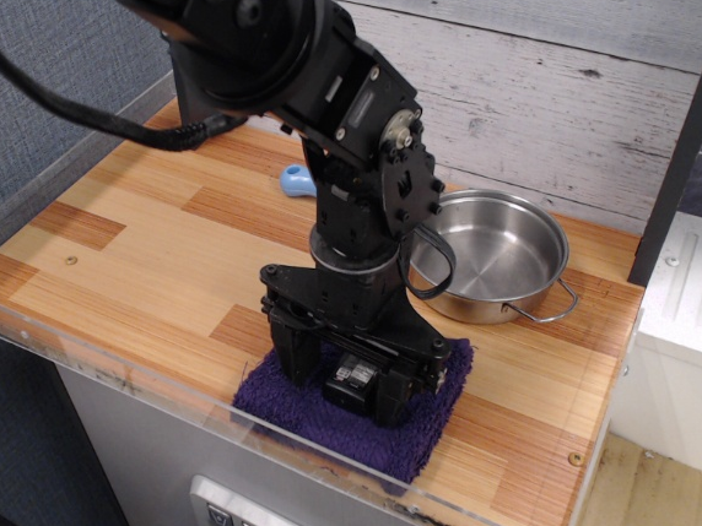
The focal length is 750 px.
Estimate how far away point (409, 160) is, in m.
0.283
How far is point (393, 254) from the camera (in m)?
0.320
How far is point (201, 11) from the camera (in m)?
0.178
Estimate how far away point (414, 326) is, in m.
0.351
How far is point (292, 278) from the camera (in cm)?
37.2
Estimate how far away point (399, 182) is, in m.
0.286
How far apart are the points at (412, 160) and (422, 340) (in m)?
0.096
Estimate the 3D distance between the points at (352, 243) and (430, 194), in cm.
3.8
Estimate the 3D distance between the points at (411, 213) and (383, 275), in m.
0.039
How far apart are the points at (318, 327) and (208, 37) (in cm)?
21.1
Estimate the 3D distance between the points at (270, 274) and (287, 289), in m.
0.014
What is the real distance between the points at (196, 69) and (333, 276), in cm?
14.3
